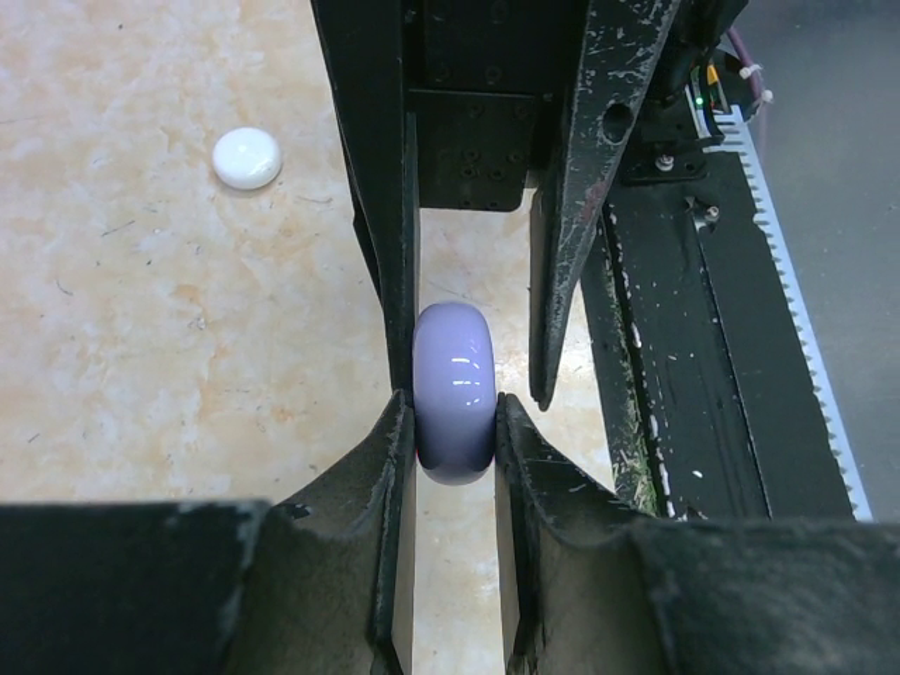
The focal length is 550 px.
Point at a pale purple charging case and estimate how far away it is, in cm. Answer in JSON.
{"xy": [453, 381], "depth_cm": 12.7}
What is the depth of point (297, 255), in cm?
39.2
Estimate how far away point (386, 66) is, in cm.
13.0
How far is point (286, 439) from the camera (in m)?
0.34
